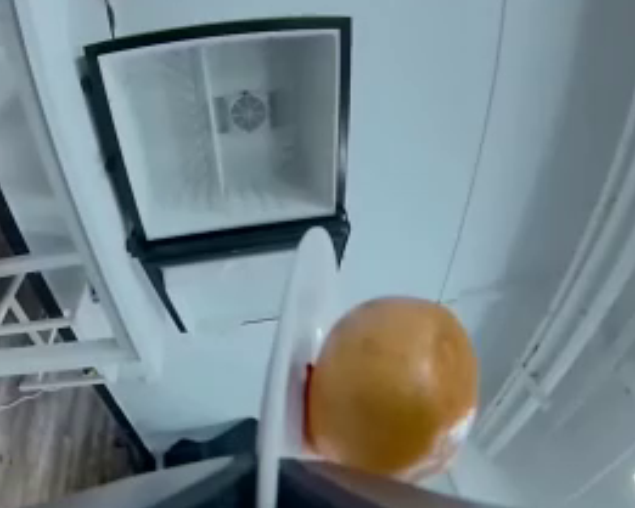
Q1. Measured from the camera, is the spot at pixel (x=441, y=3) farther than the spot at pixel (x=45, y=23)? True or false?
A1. True

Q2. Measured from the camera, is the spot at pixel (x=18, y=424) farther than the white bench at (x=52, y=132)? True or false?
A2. True

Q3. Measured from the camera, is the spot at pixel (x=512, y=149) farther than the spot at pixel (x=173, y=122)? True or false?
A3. True

